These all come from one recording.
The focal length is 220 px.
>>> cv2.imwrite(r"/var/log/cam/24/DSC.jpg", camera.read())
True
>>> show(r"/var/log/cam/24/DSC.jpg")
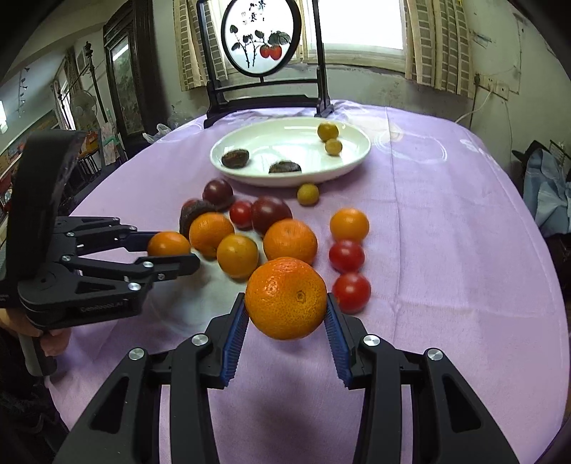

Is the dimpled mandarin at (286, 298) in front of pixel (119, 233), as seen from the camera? Yes
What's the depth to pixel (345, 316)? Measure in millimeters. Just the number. 93
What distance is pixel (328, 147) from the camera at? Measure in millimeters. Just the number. 314
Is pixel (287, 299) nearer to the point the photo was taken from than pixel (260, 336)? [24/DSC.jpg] Yes
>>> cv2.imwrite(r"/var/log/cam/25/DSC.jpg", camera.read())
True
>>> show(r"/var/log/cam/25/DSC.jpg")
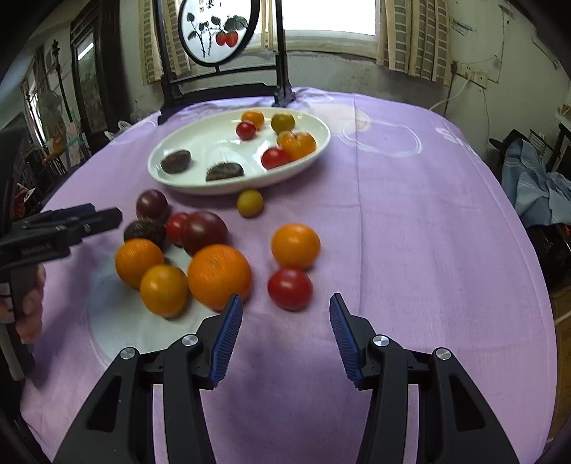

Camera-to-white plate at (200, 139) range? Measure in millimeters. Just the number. 325
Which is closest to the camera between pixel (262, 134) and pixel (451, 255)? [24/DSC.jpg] pixel (451, 255)
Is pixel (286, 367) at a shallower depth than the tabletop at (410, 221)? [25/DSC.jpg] Yes
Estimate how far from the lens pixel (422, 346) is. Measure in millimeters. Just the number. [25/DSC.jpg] 119
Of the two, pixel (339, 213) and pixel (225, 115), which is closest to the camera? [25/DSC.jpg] pixel (339, 213)
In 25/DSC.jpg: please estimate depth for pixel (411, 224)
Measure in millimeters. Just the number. 191
